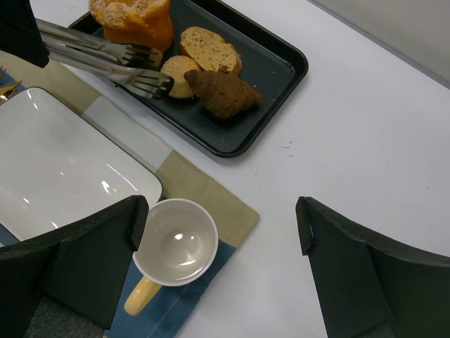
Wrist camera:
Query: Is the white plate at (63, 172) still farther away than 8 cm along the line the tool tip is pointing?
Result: yes
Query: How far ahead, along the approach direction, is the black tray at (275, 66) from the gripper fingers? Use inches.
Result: 13.8 in
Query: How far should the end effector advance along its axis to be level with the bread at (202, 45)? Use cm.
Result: 34.9 cm
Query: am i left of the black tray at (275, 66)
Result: yes
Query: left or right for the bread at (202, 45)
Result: left
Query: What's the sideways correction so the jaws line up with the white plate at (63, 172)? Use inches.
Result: 8.3 in left
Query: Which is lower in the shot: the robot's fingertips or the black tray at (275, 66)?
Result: the robot's fingertips
